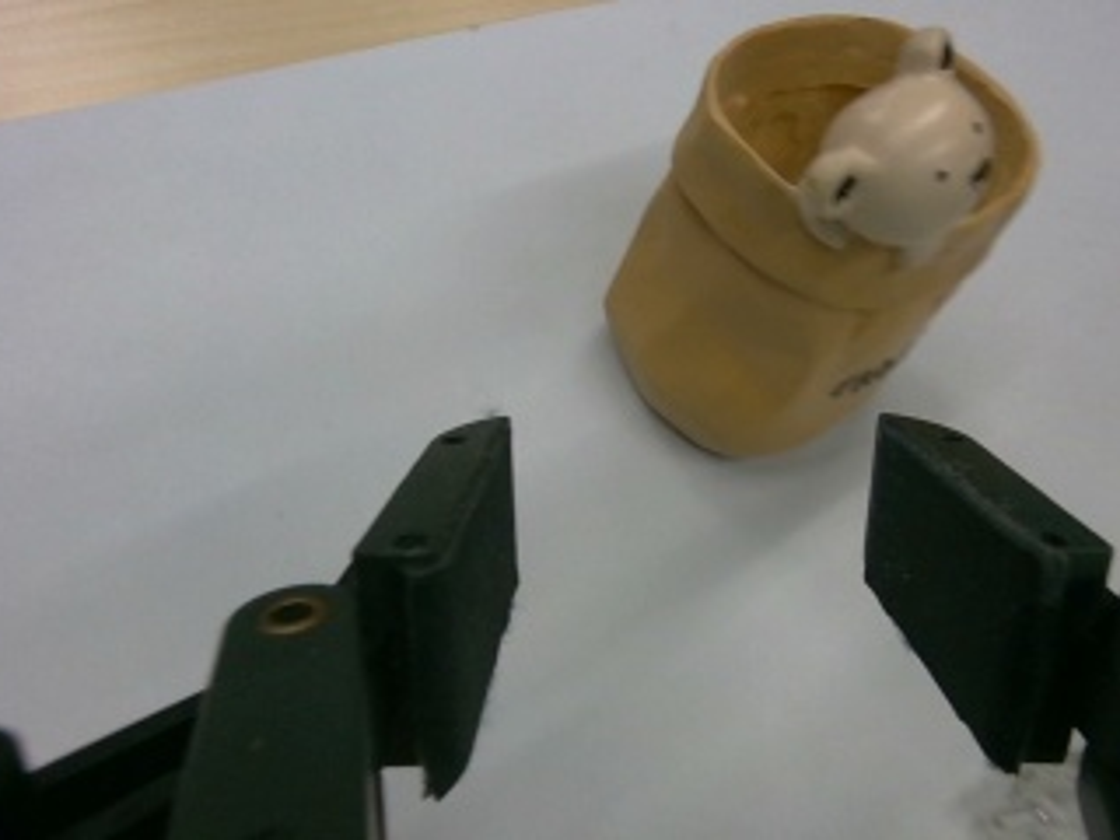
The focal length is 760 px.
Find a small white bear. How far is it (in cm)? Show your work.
Pixel: (894, 183)
Opposite edges: (851, 107), (967, 213)
Size in pixels = sqrt((967 - 851)^2 + (213 - 107)^2) = 157 px
True size ≈ 2.5 cm
Depth = focal length * true size / size in pixels = 760 * 2.5 / 157 = 12.1 cm
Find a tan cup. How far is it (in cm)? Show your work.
Pixel: (764, 323)
Opposite edges: (677, 142), (928, 320)
Size in pixels = sqrt((928 - 677)^2 + (320 - 142)^2) = 308 px
True size ≈ 6.6 cm
Depth = focal length * true size / size in pixels = 760 * 6.6 / 308 = 16.3 cm
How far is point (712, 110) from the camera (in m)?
0.14
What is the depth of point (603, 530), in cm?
18.1
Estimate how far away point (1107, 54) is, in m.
0.35
